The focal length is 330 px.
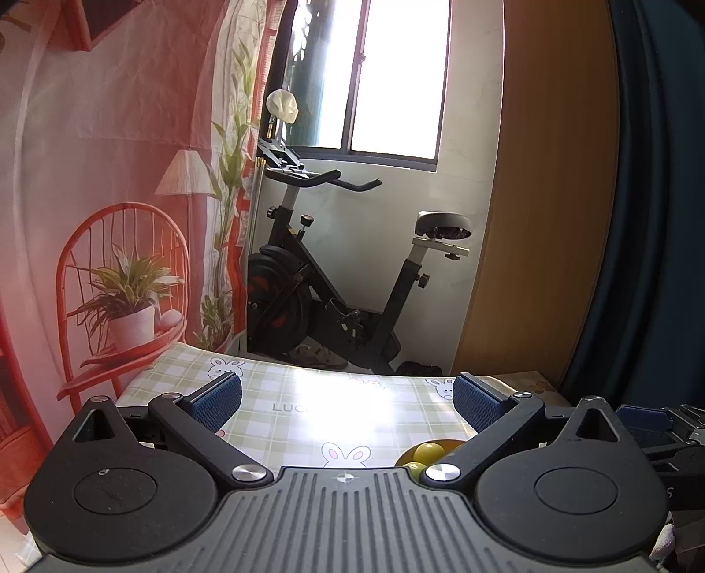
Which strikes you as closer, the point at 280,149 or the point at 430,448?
the point at 430,448

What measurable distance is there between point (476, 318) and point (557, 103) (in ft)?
1.889

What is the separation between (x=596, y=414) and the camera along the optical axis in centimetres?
7.4

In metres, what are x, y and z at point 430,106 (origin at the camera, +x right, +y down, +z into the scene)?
(0.405, -0.907, 1.339)

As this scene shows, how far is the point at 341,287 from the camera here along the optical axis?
1575mm

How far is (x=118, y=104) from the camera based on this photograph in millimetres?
463

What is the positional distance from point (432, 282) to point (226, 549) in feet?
4.997

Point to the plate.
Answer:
(409, 457)

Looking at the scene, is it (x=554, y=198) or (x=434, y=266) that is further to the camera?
(x=434, y=266)

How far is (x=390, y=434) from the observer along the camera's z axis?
1.609 feet

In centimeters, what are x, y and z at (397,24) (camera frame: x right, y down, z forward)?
(27.2, -142.1, 125.4)

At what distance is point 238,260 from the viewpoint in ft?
4.093

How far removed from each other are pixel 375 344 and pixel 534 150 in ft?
2.883

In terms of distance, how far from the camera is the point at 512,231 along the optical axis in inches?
26.72

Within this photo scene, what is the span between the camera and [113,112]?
1.500ft

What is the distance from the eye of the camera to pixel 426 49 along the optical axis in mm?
1261

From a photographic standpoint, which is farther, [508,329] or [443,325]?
[443,325]

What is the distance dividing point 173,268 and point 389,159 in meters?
1.082
